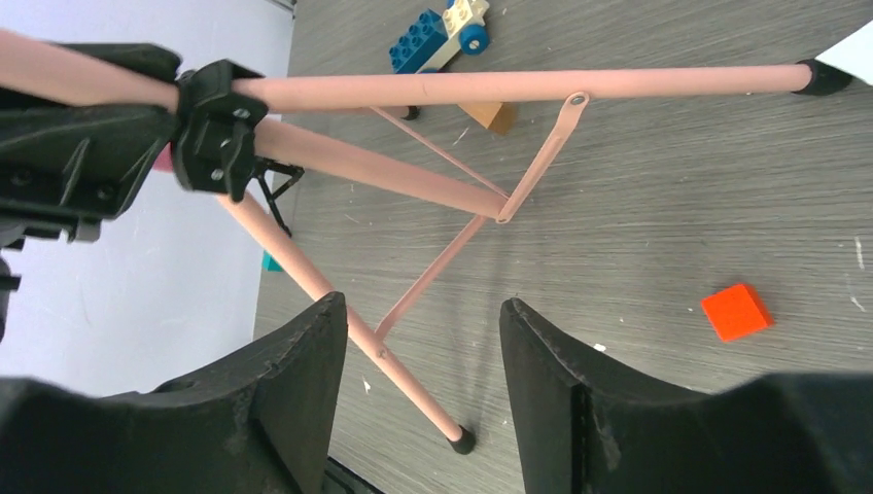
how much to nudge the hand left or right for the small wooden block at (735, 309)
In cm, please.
Should be 17.0 cm right.

